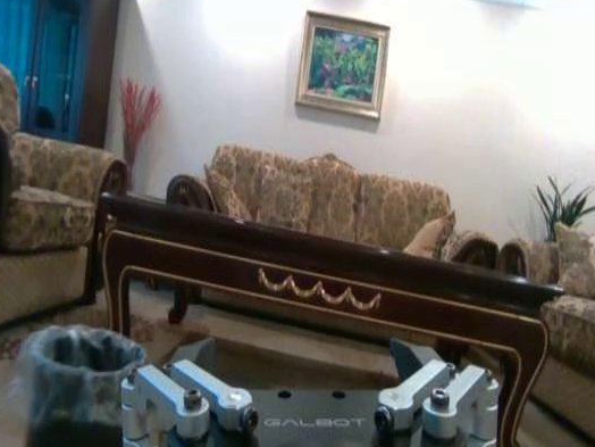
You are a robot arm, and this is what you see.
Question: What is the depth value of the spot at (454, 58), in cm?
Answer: 331.8

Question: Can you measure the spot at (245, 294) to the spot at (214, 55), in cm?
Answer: 253.8

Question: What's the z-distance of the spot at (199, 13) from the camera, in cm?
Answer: 339.9

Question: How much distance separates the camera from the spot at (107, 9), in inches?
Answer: 127.4

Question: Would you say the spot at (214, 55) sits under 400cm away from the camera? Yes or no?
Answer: yes

